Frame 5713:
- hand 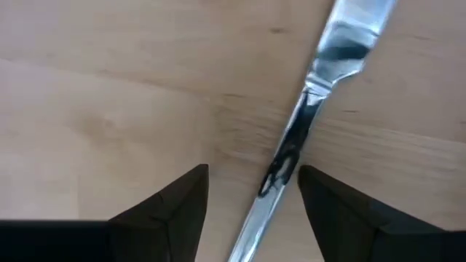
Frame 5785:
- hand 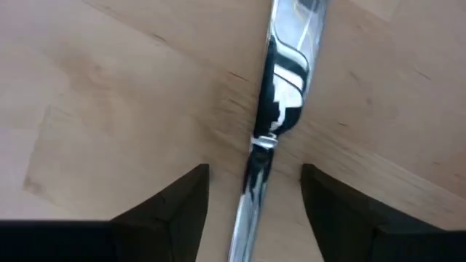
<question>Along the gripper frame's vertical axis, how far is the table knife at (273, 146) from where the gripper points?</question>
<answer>Up 21 millimeters</answer>
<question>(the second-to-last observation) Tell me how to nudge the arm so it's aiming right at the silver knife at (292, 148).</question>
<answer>Right 15 millimeters, then up 12 millimeters</answer>
